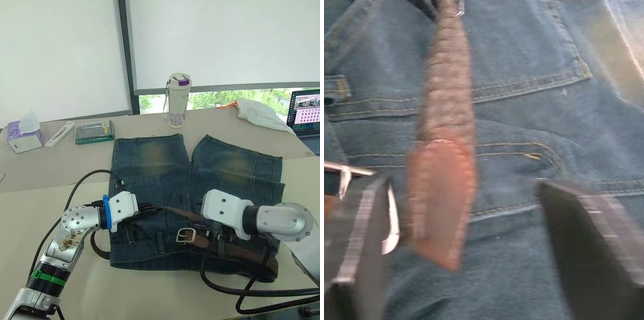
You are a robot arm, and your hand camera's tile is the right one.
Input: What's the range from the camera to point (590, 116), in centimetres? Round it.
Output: Maybe 26 cm.
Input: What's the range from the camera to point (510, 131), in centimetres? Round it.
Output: Maybe 22 cm.
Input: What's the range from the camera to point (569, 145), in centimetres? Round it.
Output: Maybe 24 cm.
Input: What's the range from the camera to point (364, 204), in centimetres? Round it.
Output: Maybe 7 cm.
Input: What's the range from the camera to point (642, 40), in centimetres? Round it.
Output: Maybe 33 cm.
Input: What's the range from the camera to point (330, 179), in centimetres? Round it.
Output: Maybe 15 cm.
